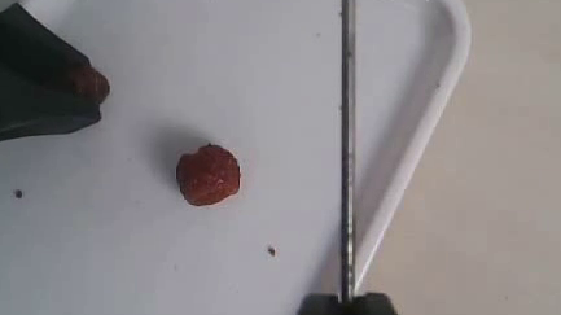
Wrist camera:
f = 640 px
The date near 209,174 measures 0.024 m across.
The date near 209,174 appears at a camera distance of 0.249 m.
